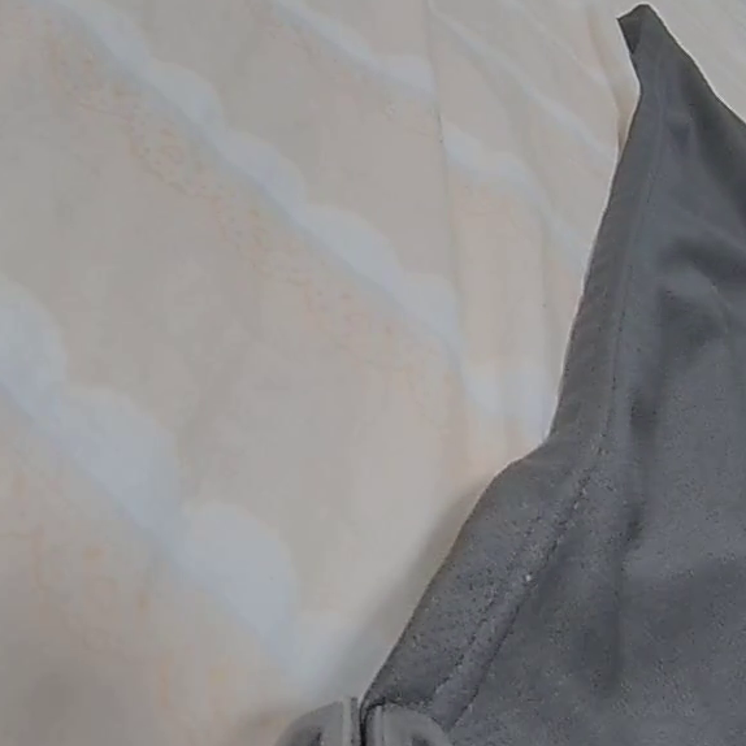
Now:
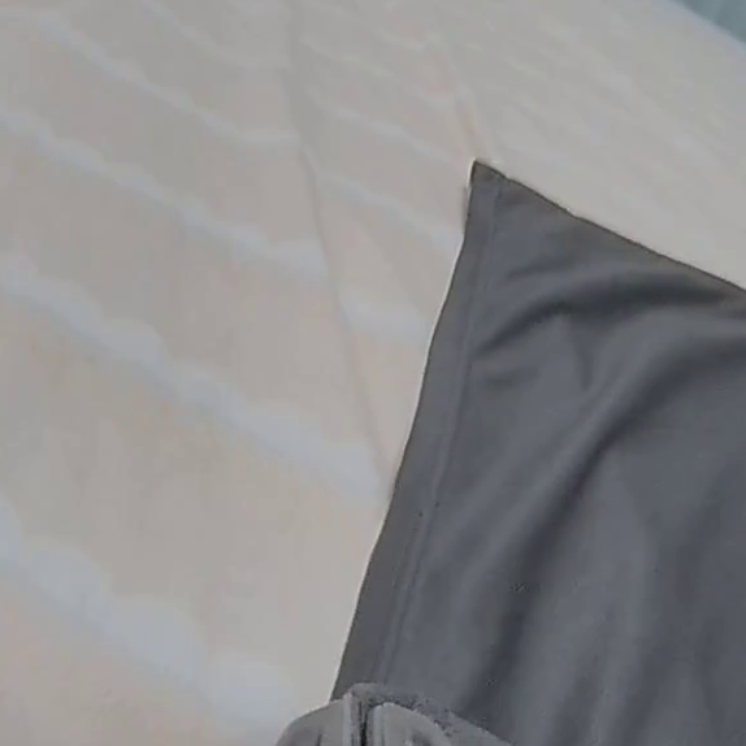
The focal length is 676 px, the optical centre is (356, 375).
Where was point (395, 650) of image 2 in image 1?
[447, 558]
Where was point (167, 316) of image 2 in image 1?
[231, 76]
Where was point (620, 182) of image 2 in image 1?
hidden
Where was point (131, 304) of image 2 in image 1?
[191, 52]
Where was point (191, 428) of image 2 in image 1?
[232, 201]
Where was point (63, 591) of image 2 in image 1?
out of view
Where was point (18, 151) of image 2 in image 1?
out of view
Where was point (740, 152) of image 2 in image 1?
out of view
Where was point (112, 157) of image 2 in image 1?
out of view
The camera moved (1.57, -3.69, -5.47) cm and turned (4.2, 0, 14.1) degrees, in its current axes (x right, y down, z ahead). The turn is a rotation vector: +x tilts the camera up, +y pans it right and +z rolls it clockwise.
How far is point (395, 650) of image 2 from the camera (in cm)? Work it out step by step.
In image 1: (447, 558)
Lens distortion: too large to triangulate
Depth: about 17.9 cm
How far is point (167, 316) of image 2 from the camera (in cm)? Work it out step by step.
In image 1: (231, 76)
Lens distortion: too large to triangulate
Depth: about 23.3 cm
